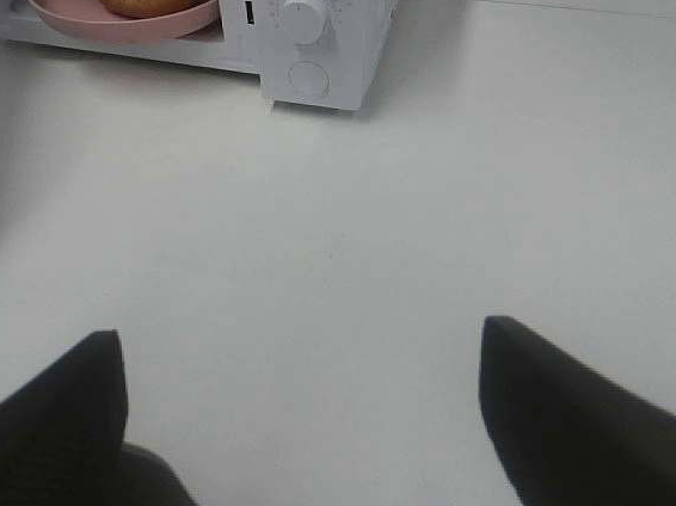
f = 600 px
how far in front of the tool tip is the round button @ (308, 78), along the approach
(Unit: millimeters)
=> About 422 millimeters.
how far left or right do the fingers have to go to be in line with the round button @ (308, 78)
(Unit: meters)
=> Right by 0.02 meters.
